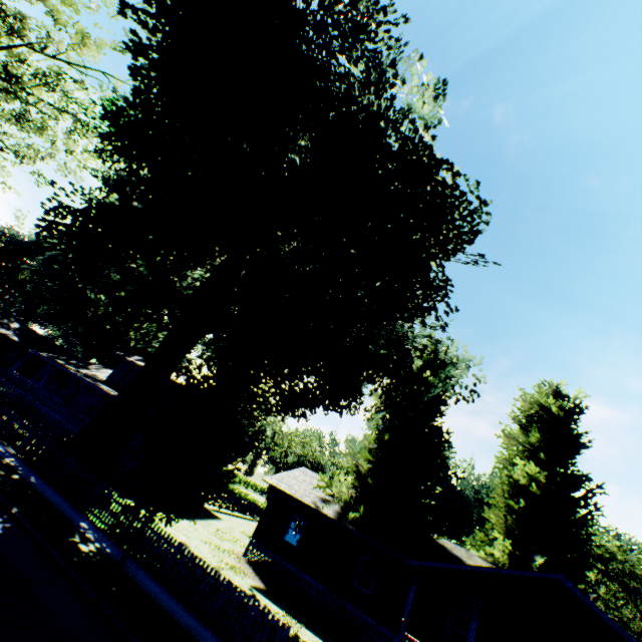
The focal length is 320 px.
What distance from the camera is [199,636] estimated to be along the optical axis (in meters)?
9.45

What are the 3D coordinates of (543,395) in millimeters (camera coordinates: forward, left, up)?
(32188, -22280, -7494)

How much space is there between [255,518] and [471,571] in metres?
33.9

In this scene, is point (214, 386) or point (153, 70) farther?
point (153, 70)

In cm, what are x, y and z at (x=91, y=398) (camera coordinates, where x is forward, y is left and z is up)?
(3291, 2350, -797)

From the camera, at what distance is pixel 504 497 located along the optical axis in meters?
29.7

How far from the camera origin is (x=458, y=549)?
21.8 m

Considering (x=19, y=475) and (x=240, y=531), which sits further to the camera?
(x=240, y=531)

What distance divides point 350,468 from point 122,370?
1037 inches

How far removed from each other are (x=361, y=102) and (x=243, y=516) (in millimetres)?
41204

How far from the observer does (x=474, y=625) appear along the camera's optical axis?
13062mm

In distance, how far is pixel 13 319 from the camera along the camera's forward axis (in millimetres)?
42781

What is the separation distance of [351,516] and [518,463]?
20.5 m

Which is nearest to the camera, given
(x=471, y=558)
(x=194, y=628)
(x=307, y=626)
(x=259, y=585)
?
(x=194, y=628)

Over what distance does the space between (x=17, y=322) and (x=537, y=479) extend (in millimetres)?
62680

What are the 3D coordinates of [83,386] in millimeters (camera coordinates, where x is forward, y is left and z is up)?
(34156, 25244, -6991)

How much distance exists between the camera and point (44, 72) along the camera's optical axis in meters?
19.3

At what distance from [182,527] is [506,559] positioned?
2411 centimetres

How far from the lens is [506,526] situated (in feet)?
90.8

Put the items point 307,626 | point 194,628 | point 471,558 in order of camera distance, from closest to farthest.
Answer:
point 194,628, point 307,626, point 471,558

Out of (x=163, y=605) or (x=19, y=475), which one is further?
(x=19, y=475)

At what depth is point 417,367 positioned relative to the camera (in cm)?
2712

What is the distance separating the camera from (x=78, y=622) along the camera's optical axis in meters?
7.62
